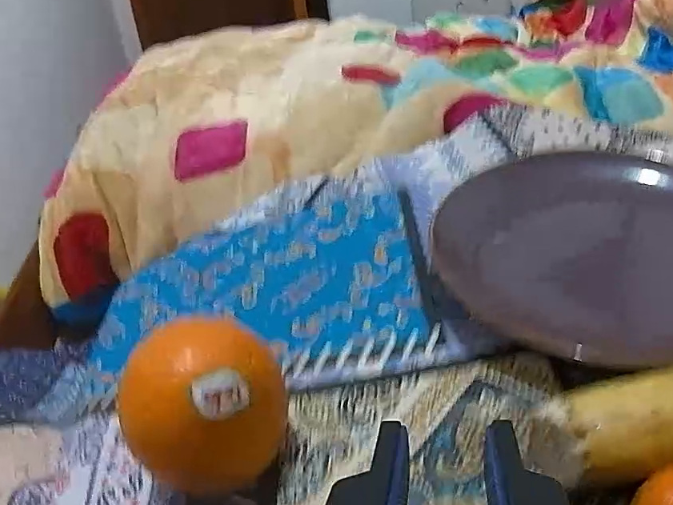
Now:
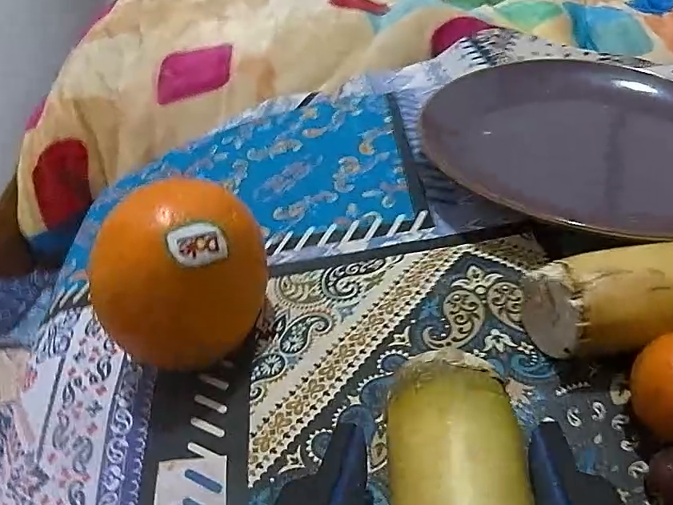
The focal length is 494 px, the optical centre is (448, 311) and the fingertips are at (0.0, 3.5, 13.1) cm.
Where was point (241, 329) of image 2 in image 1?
[264, 460]
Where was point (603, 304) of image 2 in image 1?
[604, 445]
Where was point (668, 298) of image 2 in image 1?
[667, 435]
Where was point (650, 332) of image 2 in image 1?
[650, 466]
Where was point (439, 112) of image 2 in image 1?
[449, 228]
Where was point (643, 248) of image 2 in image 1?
[646, 378]
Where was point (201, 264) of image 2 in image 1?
[224, 417]
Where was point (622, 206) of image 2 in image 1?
[631, 321]
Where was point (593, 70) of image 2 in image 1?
[603, 162]
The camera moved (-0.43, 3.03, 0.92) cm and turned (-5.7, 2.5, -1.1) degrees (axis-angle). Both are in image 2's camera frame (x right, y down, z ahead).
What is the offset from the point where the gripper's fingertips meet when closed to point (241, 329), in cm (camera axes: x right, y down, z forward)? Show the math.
In image 1: (264, 460)
Lens distortion: too large to triangulate
Depth ≈ 15.4 cm
Right of the camera ≈ -6.9 cm
Down from the camera ≈ 0.6 cm
Offset = (right, down, depth) − fingertips = (-6.9, 0.6, 15.4) − (0.0, 3.5, 13.1) = (-6.9, -2.9, 2.3) cm
If I closed now, would that point be between the fingertips? no
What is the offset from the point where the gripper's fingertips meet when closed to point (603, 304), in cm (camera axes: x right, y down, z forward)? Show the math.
In image 1: (604, 445)
Lens distortion: too large to triangulate
Depth ≈ 14.0 cm
Right of the camera = (x − centre x) × depth ÷ focal length = (603 − 448) × 14.0 ÷ 494 = 4.4 cm
Down from the camera = (y − centre y) × depth ÷ focal length = (304 − 311) × 14.0 ÷ 494 = -0.2 cm
Offset = (right, down, depth) − fingertips = (4.4, -0.2, 14.0) − (0.0, 3.5, 13.1) = (4.4, -3.7, 0.9) cm
If I closed now, would that point be between the fingertips? no
